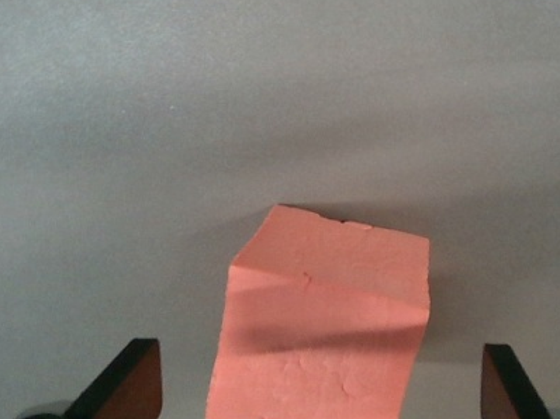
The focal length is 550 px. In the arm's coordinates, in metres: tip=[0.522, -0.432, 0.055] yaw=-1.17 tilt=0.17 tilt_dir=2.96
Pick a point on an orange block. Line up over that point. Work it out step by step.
Orange block: at (322, 338)
Where the gripper would land: (324, 364)
Gap right in the image ≈ -0.001 m
Gap up in the image ≈ 0.009 m
Image right, in the arm's axes = (cos(yaw), sin(yaw)) = (cos(-1.17), sin(-1.17)) = (0.390, -0.921)
Image up, in the arm's axes = (-sin(yaw), cos(yaw)) = (0.921, 0.390)
Move = gap right * image right + gap up * image up = -0.001 * (0.390, -0.921) + 0.009 * (0.921, 0.390) = (0.008, 0.004) m
Target = tip + move = (0.522, -0.432) + (0.008, 0.004) = (0.530, -0.428) m
Length of the move = sqrt(0.008^2 + 0.004^2) = 0.009 m
Lined up before the move (within 0.02 m)? 0.009 < 0.02, so yes
